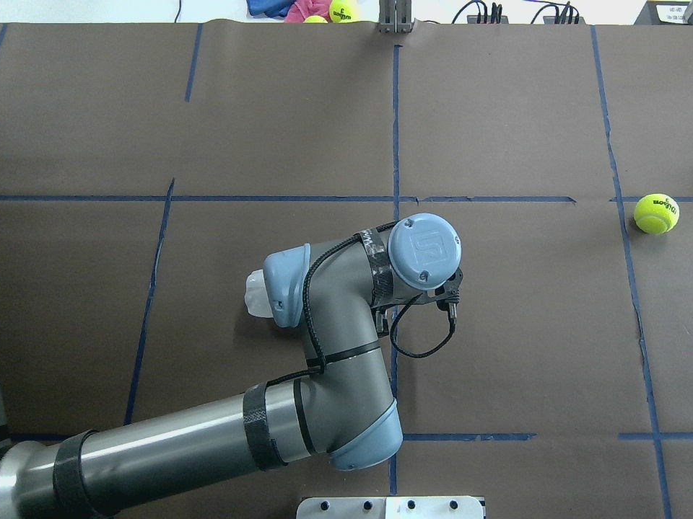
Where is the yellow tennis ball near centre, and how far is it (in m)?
(657, 214), 0.825 m
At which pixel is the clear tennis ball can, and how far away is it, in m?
(255, 297), 0.766 m
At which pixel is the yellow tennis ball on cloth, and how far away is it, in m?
(340, 11), 1.119 m
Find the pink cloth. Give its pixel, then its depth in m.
(299, 10), 1.159 m
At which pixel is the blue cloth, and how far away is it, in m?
(277, 8), 1.173 m
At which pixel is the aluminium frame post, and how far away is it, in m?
(395, 16), 0.990 m
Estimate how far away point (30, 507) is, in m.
0.437
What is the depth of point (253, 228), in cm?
87.7
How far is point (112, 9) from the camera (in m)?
1.190
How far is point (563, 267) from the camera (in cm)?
85.8
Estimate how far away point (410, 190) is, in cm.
90.2
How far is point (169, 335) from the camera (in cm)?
80.5
